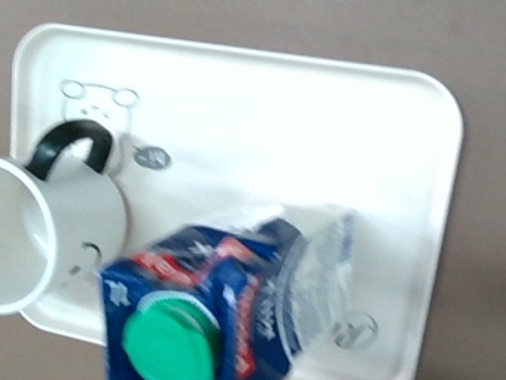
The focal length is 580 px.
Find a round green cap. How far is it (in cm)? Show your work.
Pixel: (171, 337)
Opposite edges: (143, 378), (207, 314)
Size in the image = √((207 − 143)² + (378 − 314)²) = 91 px
True size ≈ 3.1 cm
Distance from the camera = focal length × true size ÷ size in the image = 580 × 3.1 ÷ 91 = 19.8 cm
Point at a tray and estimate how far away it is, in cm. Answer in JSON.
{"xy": [221, 127], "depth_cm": 38.4}
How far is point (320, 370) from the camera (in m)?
0.40
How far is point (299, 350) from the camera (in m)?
0.29
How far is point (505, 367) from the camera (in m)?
0.37
